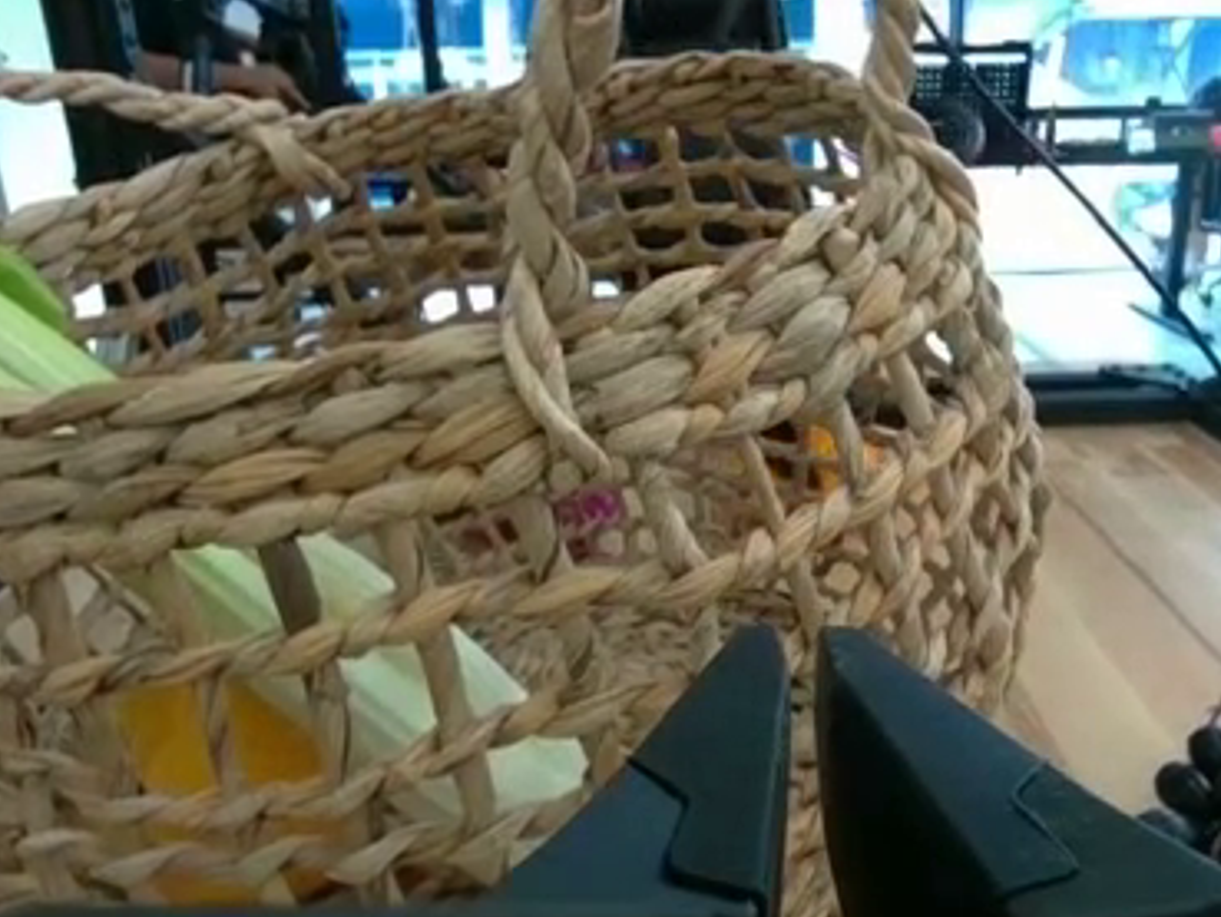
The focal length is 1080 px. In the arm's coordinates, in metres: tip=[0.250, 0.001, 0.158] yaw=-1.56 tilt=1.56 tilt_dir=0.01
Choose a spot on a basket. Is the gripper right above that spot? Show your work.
Basket: pixel (646, 441)
Going straight down, the gripper lands: below the image
Gap right in the image ≈ -0.021 m
Gap up in the image ≈ 0.041 m
Image right, in the arm's axes = (cos(yaw), sin(yaw)) = (cos(-1.56), sin(-1.56)) = (0.011, -1.000)
Image up, in the arm's axes = (-sin(yaw), cos(yaw)) = (1.000, 0.011)
Move = gap right × image right + gap up × image up = -0.021 × (0.011, -1.000) + 0.041 × (1.000, 0.011) = (0.041, 0.021) m
Goal = tip + move = (0.250, 0.001) + (0.041, 0.021) = (0.291, 0.022) m
Distance to move = √(0.041² + 0.021²) = 0.046 m
Lined up (within 0.02 m)? 0.046 ≥ 0.02, so no
